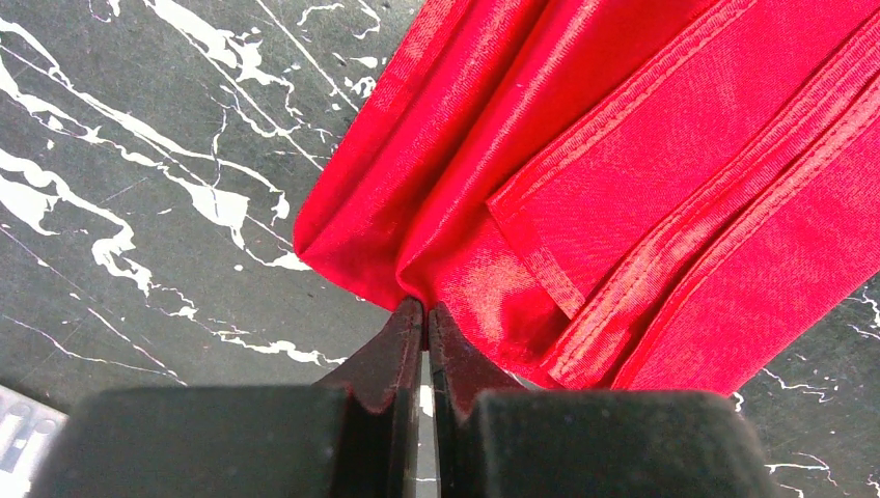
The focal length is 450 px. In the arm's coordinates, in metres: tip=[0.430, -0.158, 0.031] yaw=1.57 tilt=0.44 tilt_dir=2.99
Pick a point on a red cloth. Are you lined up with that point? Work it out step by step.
Red cloth: pixel (581, 144)
Going straight down, the gripper lands at: (422, 284)
Offset right in the picture ≈ 0.048 m
Offset up in the picture ≈ 0.052 m
Picture right, in the arm's axes = (cos(yaw), sin(yaw)) = (cos(1.57), sin(1.57)) = (0.001, 1.000)
Picture up, in the arm's axes = (-sin(yaw), cos(yaw)) = (-1.000, 0.001)
Move = offset right · picture right + offset up · picture up = 0.048 · (0.001, 1.000) + 0.052 · (-1.000, 0.001) = (-0.052, 0.048) m
New position = tip + move = (0.430, -0.158) + (-0.052, 0.048) = (0.378, -0.110) m
Distance to move = √((-0.052)² + 0.048²) = 0.071 m
Lined up (within 0.02 m)? 0.071 ≥ 0.02, so no
